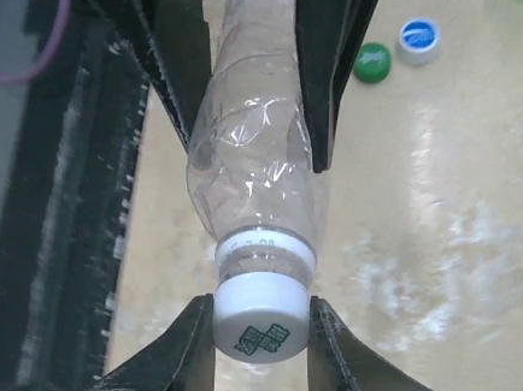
The true width of the white bottle cap at (419,34) is 3.0 centimeters.
The white bottle cap at (419,34) is at a depth of 35.7 centimeters.
The 3D distance between the white bottle cap at (419,34) and the green cap at (374,58) comes to 3.9 centimeters.
The camera depth at the green cap at (374,58) is 36.0 centimeters.
